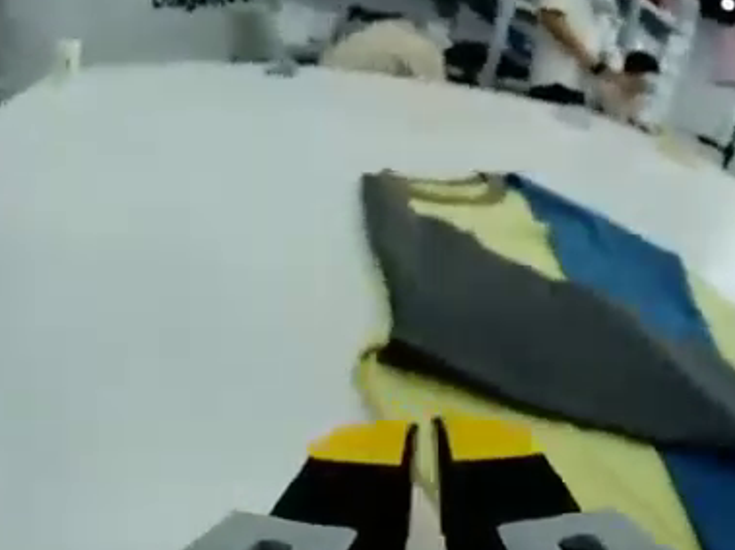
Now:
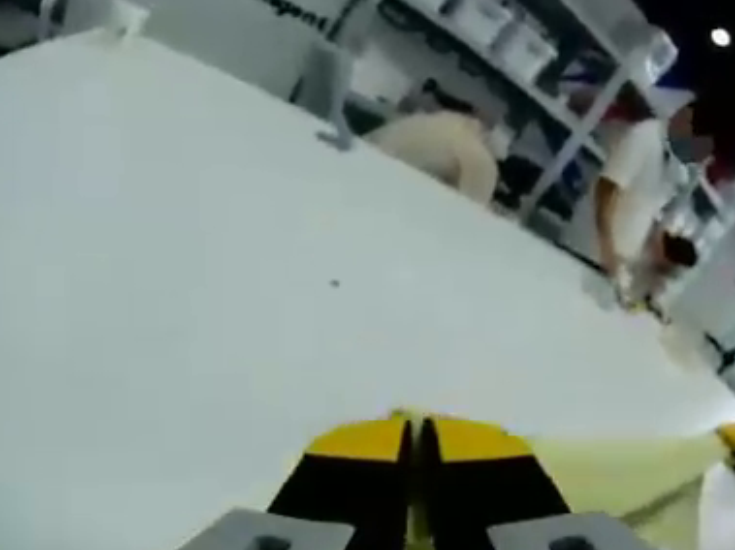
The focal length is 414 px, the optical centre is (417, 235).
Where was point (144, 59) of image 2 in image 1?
[91, 82]
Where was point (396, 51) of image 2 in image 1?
out of view
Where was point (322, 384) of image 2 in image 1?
[333, 194]
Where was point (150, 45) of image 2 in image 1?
[92, 71]
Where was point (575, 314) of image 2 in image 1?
[552, 132]
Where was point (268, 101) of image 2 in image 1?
[213, 67]
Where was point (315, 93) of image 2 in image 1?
[251, 51]
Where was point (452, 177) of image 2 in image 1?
[404, 72]
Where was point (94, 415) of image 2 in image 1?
[158, 254]
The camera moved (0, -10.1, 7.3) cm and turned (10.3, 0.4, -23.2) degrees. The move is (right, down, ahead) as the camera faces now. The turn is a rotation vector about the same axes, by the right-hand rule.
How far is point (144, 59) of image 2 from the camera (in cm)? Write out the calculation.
Same point in image 1: (91, 82)
Lens distortion: too large to triangulate
Estimated depth ≈ 54.9 cm
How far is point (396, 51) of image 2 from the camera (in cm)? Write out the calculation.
Same point in image 1: out of view, so can't triangulate
Estimated depth ≈ 241.0 cm
